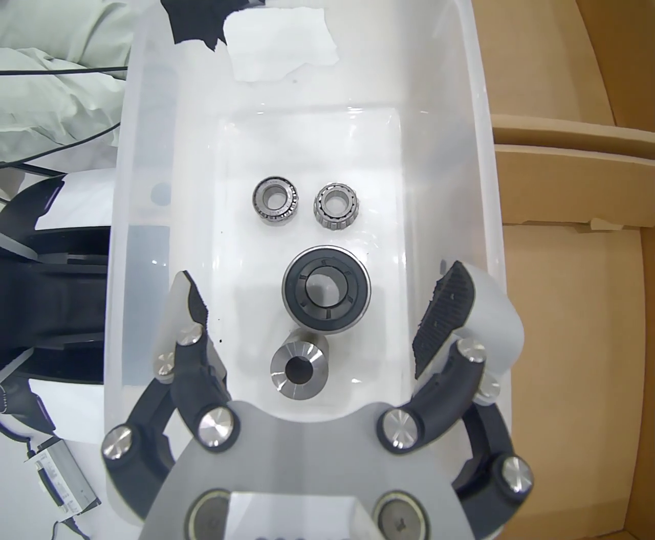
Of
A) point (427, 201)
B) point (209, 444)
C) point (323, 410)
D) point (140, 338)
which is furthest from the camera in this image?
point (323, 410)

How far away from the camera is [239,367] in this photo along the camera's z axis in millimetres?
208

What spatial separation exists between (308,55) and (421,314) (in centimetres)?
21.0

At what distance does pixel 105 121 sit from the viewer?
0.439 m

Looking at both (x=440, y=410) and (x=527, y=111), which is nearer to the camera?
(x=440, y=410)

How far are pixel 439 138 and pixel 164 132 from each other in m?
0.178

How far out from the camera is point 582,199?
0.528 feet

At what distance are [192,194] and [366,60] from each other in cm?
18.0

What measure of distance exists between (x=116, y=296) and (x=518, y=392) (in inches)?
11.35

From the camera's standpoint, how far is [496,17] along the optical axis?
0.215 m

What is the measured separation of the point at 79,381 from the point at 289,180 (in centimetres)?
57.5

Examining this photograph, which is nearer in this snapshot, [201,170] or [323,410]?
[323,410]

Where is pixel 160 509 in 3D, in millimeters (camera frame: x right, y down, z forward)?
(-32, 52, 45)

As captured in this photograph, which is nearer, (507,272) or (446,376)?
(446,376)

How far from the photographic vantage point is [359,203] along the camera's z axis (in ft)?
0.699

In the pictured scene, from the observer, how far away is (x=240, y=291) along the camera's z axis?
213 millimetres

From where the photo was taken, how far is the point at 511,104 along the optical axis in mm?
207

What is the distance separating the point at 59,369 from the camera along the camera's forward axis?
45.0 centimetres

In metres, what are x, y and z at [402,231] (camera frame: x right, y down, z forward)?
(0.071, -0.023, 0.208)

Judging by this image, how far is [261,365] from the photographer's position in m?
0.207

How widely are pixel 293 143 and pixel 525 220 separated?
0.206 m

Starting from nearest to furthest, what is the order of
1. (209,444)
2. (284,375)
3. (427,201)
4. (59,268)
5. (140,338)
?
(209,444), (140,338), (284,375), (427,201), (59,268)

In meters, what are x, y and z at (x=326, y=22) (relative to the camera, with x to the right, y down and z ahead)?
(0.005, -0.148, 0.145)
